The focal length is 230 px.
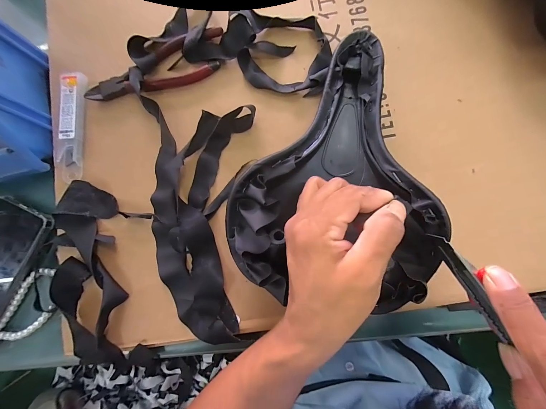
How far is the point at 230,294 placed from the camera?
0.234 metres

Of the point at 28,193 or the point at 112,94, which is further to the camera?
the point at 28,193

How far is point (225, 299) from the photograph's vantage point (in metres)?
0.232

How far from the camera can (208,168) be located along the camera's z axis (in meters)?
0.249

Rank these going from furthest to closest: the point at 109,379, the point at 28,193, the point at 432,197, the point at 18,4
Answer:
the point at 109,379 > the point at 18,4 > the point at 28,193 > the point at 432,197

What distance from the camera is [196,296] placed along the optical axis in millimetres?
226

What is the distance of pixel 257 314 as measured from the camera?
238mm

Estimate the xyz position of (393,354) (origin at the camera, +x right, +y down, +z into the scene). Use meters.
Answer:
(0.170, 0.212, 0.324)

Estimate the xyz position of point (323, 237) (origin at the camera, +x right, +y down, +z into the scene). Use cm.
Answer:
(3.0, 2.0, 13.6)

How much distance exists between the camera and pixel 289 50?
0.258 metres

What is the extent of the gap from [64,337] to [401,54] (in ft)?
1.574

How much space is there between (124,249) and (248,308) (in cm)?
14.4

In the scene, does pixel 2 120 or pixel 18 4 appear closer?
pixel 2 120

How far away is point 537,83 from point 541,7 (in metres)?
0.068

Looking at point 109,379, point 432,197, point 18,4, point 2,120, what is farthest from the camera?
point 109,379

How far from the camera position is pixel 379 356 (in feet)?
1.023

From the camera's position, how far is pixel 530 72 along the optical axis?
9.24 inches

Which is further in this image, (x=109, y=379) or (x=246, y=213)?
(x=109, y=379)

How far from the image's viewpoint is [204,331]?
229 mm

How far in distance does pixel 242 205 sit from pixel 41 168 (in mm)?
247

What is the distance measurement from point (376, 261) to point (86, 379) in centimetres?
136.6

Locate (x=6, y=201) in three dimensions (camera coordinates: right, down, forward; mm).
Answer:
(-308, -3, 267)

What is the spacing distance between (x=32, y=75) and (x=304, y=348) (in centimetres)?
41.6
